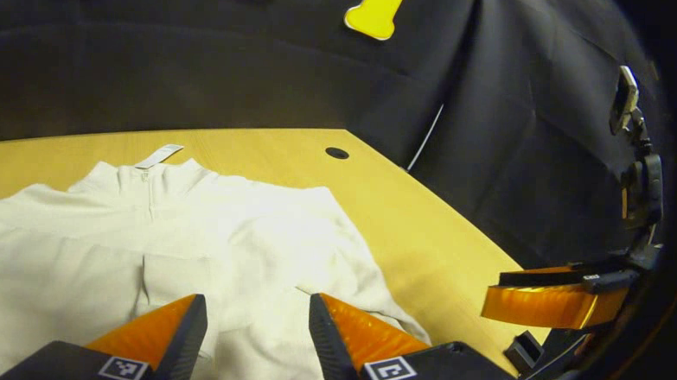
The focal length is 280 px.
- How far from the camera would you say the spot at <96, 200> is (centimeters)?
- Roughly 24.2 centimeters
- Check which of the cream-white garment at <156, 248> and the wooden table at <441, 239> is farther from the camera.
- The wooden table
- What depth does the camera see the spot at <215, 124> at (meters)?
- Roughly 0.501 meters
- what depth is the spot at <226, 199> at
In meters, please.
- Roughly 0.321 meters
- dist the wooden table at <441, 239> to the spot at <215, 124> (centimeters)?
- Roughly 48.8 centimeters
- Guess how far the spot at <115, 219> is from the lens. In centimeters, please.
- Roughly 23.7 centimeters
